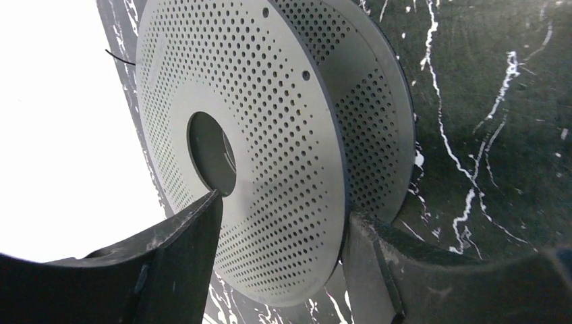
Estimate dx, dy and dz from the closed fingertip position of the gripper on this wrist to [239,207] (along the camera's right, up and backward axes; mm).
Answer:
(-21, -7, -19)

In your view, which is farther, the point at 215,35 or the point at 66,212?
the point at 66,212

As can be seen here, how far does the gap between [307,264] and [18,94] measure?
481mm

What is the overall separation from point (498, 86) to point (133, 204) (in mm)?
530

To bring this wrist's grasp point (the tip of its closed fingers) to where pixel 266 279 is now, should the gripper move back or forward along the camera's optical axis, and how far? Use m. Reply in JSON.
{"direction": "forward", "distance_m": 0.023}

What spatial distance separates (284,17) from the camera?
0.11 meters

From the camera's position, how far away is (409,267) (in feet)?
0.22

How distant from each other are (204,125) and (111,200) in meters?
0.39

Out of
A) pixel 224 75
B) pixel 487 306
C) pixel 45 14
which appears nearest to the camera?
pixel 487 306

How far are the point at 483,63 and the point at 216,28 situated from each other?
116 millimetres

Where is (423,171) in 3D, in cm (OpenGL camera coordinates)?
(7.5, -0.4, -15.2)

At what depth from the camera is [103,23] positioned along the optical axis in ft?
1.40

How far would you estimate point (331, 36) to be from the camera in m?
0.16

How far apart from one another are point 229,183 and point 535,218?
0.512 ft

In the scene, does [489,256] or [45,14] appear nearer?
[489,256]

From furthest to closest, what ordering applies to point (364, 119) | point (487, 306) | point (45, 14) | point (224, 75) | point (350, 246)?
point (45, 14), point (364, 119), point (224, 75), point (350, 246), point (487, 306)

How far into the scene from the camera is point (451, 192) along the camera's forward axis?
14.5 cm

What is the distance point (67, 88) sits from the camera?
438 millimetres

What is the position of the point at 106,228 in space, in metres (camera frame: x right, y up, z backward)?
(-0.290, -0.106, -0.480)

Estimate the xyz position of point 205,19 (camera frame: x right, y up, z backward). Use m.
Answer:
(-0.035, 0.068, -0.135)

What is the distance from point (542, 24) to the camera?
104 mm

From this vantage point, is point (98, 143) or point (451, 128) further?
point (98, 143)

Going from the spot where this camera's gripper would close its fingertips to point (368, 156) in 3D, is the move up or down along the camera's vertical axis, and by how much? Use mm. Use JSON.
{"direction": "up", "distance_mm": 22}

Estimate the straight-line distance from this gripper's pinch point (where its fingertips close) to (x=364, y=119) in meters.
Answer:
0.07

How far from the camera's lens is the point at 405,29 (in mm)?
138

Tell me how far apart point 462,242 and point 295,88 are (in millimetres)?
118

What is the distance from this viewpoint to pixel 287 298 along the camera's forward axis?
0.16m
